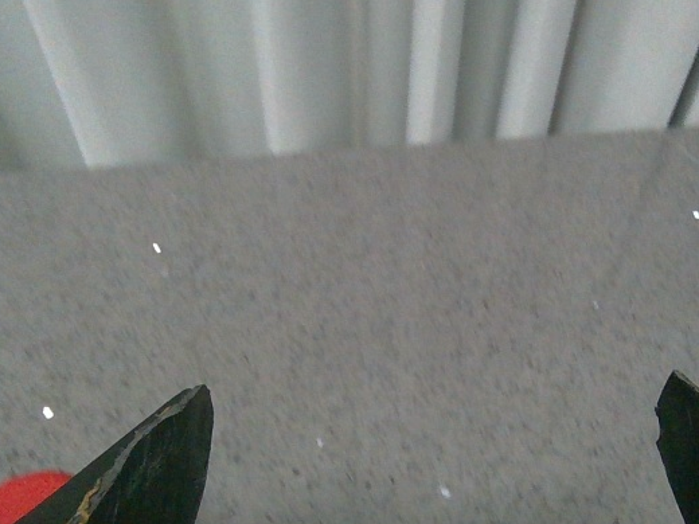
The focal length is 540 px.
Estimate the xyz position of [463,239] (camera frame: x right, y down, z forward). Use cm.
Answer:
(7.8, -1.5, 36.5)

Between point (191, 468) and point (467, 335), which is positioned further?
point (467, 335)

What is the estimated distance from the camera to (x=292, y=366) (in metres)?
0.275

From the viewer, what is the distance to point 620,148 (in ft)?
1.560

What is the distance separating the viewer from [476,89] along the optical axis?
450mm

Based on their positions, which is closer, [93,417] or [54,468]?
[54,468]

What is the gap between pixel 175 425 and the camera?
8.4 cm

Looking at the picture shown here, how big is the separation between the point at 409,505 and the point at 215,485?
0.081m

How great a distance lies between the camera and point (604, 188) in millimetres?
420

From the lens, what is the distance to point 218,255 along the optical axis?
353mm

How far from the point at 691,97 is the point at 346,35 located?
320mm

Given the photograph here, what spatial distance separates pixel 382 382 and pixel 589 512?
108 mm

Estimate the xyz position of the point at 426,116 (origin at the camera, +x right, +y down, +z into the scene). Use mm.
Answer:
(63, -119, 440)

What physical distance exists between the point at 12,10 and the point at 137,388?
26.5cm

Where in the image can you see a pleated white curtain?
(351,50)

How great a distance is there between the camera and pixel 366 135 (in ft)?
1.518

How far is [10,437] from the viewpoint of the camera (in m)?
0.244

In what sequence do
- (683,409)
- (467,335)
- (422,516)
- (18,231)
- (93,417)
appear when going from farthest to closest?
(18,231), (467,335), (93,417), (422,516), (683,409)
